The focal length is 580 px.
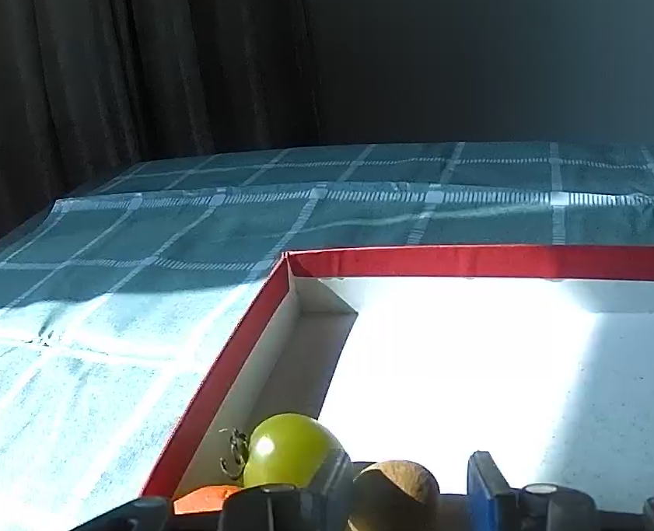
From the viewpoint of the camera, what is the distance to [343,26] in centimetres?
119.1

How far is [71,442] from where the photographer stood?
0.237m

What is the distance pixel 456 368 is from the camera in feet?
0.790

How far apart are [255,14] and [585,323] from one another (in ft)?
3.516

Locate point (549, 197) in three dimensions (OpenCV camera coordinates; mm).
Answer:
(156, -51, 389)

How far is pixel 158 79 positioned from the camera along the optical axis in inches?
36.72

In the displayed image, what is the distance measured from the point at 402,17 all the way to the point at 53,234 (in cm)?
87.7

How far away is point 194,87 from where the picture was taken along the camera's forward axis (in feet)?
3.171

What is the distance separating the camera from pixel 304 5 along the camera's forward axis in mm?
1211

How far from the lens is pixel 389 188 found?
0.436 m

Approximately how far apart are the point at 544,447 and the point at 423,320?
0.096m

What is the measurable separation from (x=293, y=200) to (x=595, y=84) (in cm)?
78.8

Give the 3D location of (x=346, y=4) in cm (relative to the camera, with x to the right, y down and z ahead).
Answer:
(2.6, -56.4, 116.4)

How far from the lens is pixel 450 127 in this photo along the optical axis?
1.170 m

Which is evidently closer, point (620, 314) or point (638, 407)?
point (638, 407)

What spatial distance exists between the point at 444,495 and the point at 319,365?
0.093 m

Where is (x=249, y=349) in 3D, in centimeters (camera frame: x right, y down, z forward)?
(-3.3, 3.5, 24.1)

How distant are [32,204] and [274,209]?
0.585 m

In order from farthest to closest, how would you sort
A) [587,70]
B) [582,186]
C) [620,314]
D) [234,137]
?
1. [234,137]
2. [587,70]
3. [582,186]
4. [620,314]

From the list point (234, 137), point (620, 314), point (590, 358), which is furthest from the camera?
point (234, 137)

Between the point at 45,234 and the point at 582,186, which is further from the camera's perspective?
the point at 45,234

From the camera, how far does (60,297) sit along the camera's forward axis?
1.214ft

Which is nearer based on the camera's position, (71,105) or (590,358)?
(590,358)
